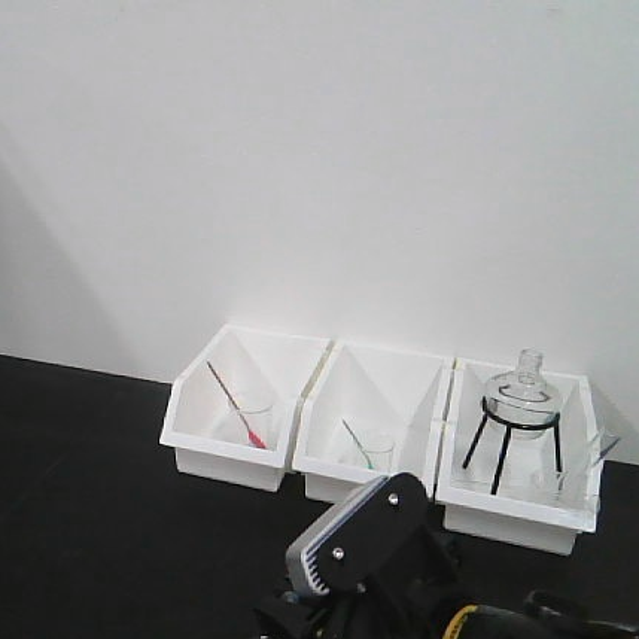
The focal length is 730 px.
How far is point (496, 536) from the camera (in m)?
0.79
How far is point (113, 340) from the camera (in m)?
1.12
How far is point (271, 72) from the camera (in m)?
0.89
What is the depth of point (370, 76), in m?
0.86
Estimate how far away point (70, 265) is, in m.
1.09
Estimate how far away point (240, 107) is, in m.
0.92
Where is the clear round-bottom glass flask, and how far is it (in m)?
(523, 392), 0.819 m
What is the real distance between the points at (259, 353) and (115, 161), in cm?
33.2
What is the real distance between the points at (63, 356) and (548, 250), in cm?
72.1
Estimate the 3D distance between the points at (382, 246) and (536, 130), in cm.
21.8
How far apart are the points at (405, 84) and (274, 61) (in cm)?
16.0
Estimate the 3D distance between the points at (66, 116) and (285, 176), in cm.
32.3
